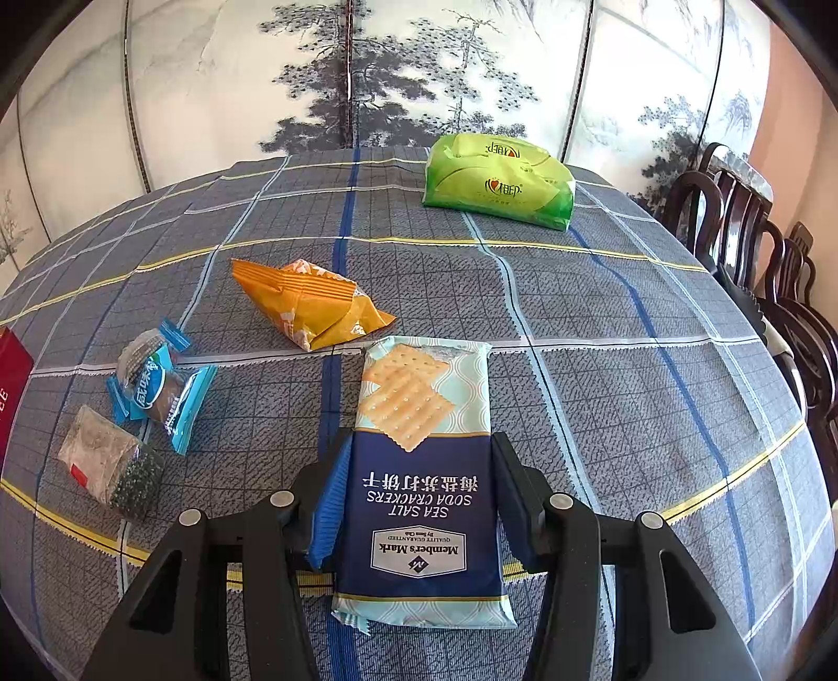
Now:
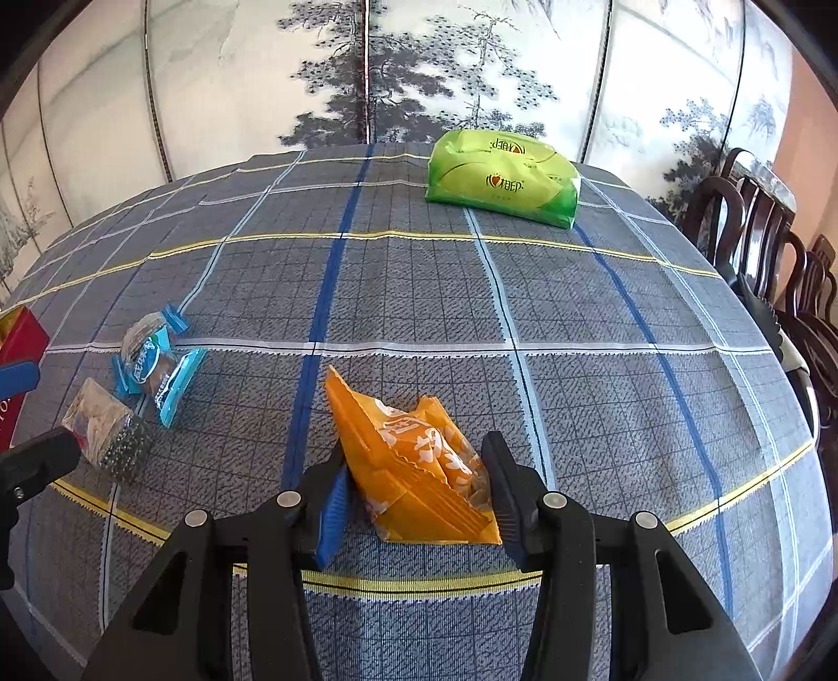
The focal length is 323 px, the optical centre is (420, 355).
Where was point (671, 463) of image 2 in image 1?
[681, 448]
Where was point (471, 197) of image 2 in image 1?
[470, 201]
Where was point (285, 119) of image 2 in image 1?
[266, 125]
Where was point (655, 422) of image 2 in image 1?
[663, 411]
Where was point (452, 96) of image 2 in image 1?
[434, 99]
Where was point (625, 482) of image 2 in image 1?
[644, 466]
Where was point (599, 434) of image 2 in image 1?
[615, 424]
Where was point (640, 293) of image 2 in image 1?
[639, 287]
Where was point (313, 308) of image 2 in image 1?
hidden
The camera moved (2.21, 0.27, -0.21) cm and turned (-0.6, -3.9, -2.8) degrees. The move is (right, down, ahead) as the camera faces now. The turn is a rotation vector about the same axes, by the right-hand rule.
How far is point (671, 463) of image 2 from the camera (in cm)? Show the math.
Match in image 1: (681, 448)
Lens distortion: too large to triangulate
Depth ≈ 12.0 cm
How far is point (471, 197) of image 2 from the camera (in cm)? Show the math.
Match in image 1: (470, 201)
Lens distortion: too large to triangulate
Depth ≈ 25.0 cm
